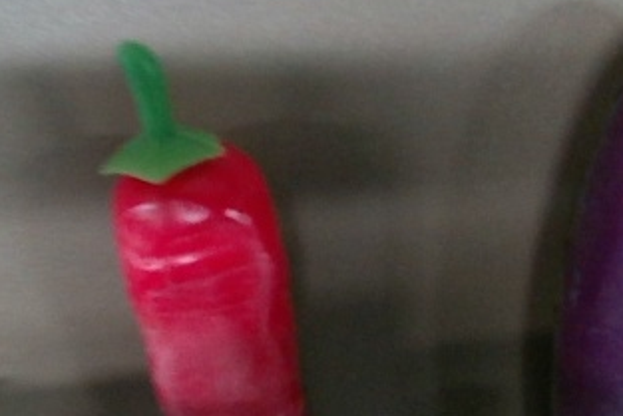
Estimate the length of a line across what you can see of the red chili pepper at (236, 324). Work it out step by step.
Physical size ~ 2.8 cm
Edge pixels: (145, 346), (292, 311)
Apparent size = sqrt((292 - 145)**2 + (346 - 311)**2) = 151 px
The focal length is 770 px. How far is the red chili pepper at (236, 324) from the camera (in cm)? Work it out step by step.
Depth = focal length * physical size / apparent size = 770 * 2.8 / 151 = 14.3 cm
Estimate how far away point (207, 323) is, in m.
0.14
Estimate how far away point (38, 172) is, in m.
0.15
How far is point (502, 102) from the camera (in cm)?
16.2
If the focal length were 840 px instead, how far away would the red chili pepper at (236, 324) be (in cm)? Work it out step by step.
Depth = focal length * physical size / apparent size = 840 * 2.8 / 151 = 15.6 cm
